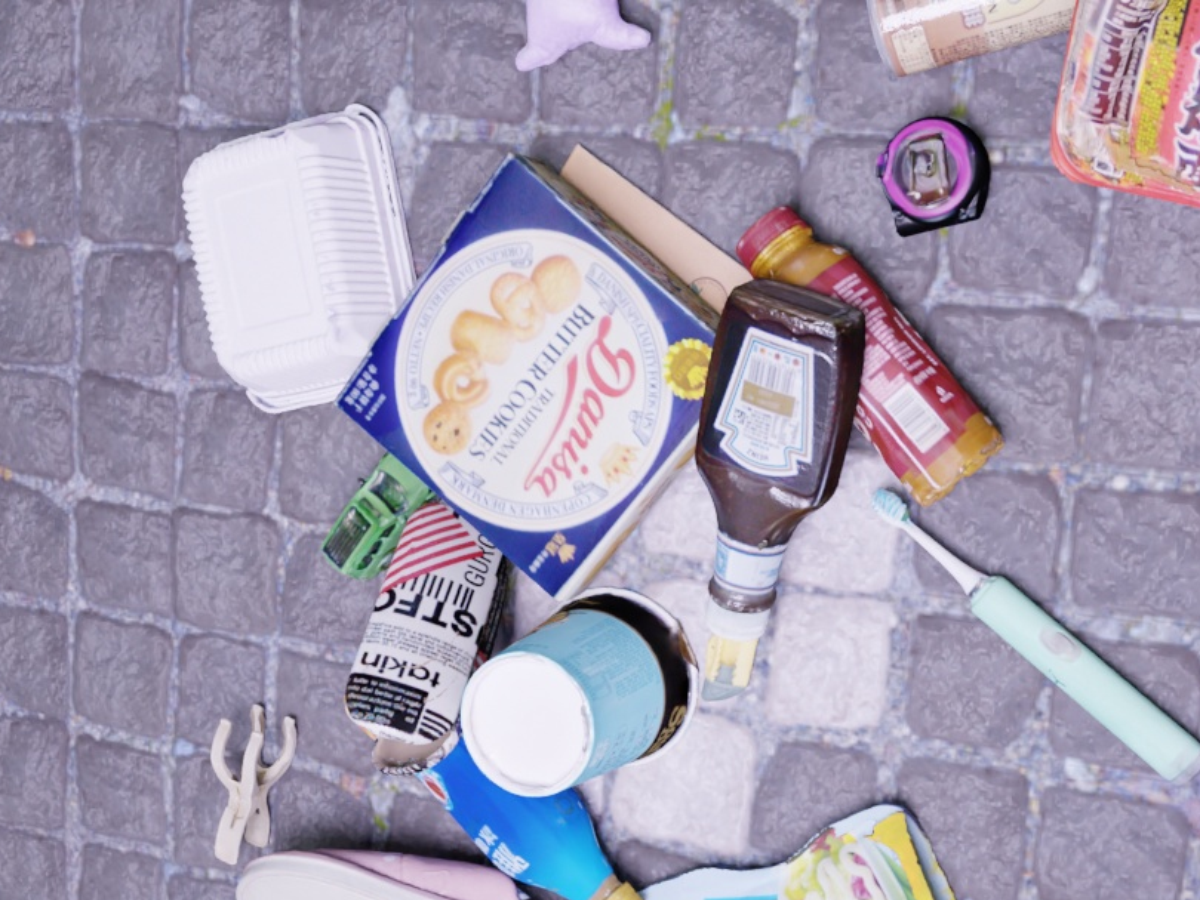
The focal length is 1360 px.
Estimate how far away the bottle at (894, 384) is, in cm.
72.6
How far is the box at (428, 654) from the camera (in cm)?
78.3
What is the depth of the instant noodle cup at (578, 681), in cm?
76.7
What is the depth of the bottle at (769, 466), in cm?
72.0
